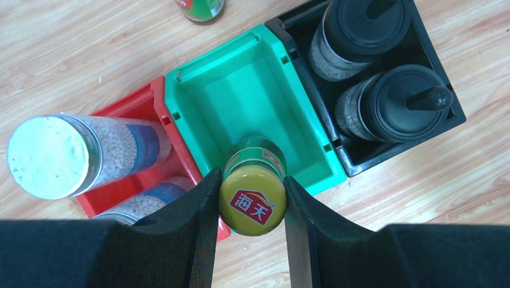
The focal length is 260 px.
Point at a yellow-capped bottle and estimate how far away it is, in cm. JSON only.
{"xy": [252, 190], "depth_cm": 11.8}
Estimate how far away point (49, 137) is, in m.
0.168
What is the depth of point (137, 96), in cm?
28.5
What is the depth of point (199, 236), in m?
0.066
